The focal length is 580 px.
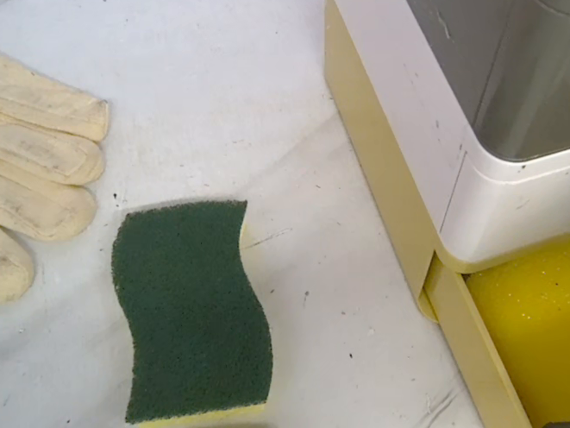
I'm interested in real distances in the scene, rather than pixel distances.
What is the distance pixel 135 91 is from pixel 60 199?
0.296 feet

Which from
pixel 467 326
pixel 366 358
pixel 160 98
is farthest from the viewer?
pixel 160 98

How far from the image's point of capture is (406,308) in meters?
0.33

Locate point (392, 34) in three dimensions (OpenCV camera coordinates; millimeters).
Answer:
(51, -76, 268)

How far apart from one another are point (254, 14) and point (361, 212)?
0.581 feet

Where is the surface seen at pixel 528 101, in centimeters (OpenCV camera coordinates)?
(7.7, -3.3, 17.7)

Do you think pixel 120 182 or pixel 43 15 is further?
pixel 43 15

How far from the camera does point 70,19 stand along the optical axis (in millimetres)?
457

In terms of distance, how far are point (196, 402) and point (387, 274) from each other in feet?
0.42

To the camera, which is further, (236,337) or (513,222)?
(236,337)

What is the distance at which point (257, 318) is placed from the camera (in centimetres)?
31.1

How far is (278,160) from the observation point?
0.39m

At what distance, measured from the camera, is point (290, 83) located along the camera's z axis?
42.0 centimetres

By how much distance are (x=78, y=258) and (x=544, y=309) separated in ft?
0.87

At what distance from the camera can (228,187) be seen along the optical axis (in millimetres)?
379

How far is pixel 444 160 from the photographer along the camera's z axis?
23.9 centimetres

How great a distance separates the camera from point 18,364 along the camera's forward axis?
0.33 m

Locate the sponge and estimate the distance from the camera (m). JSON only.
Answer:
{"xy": [552, 328], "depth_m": 0.290}
